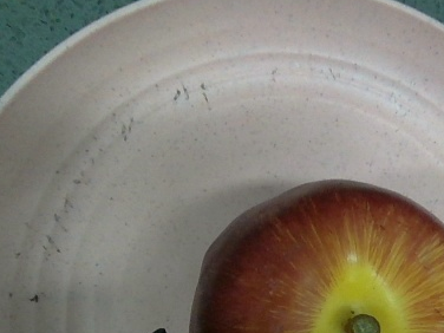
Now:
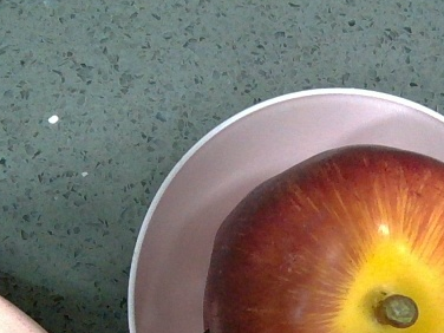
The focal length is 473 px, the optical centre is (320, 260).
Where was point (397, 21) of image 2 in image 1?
out of view
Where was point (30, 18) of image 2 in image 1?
out of view
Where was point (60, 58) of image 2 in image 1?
out of view
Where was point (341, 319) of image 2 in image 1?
moved
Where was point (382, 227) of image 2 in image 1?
moved
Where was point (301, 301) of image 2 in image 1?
moved
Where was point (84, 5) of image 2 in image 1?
out of view
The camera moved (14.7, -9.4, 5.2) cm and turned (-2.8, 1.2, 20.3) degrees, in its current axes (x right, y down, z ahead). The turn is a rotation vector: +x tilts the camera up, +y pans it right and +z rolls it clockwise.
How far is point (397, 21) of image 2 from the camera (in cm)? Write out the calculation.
Match in image 1: out of view, so can't triangulate
Depth ≈ 19.7 cm
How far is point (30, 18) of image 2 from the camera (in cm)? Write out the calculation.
Match in image 1: out of view, so can't triangulate
Depth ≈ 17.1 cm
